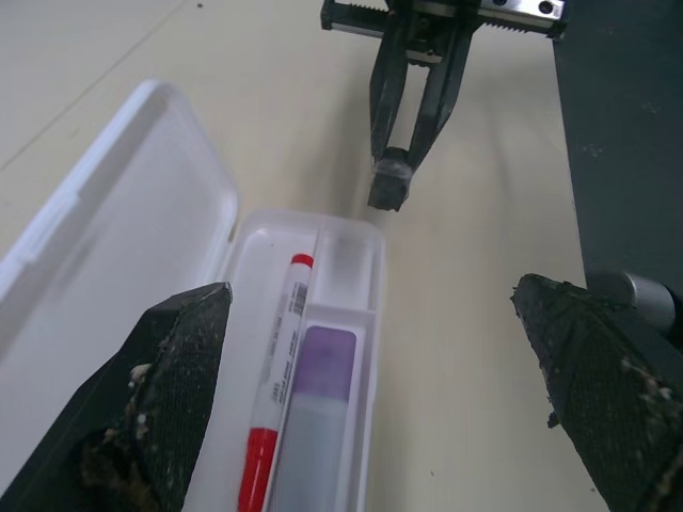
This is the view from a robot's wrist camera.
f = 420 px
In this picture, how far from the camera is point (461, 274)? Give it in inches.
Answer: Approximately 9.8 inches
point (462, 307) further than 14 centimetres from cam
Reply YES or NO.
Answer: YES
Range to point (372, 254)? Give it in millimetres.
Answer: Approximately 253 millimetres
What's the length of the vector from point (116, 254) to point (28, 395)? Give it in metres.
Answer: Approximately 0.057 metres
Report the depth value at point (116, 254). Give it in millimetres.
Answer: Approximately 164 millimetres
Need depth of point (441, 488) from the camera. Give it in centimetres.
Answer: Approximately 18.3 centimetres
